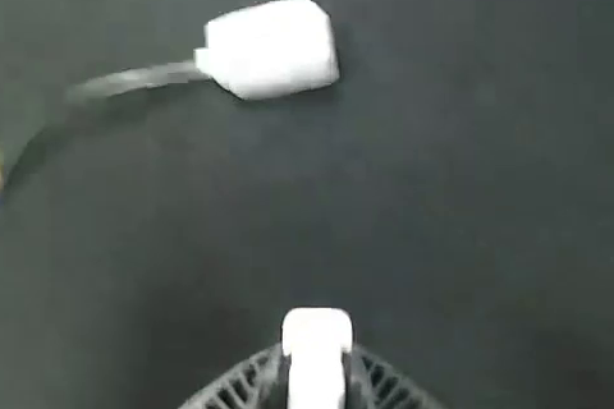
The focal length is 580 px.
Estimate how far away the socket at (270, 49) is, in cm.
28.2
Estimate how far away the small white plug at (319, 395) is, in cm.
11.8
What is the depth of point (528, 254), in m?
0.24
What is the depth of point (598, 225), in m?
0.24
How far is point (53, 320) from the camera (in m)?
0.26
